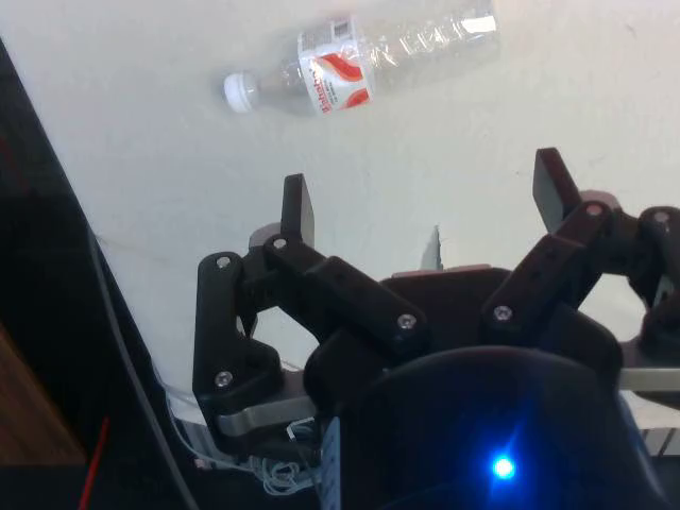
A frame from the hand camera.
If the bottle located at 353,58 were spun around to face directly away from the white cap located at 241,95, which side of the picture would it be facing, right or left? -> right
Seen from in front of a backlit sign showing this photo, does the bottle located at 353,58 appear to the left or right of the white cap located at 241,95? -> right
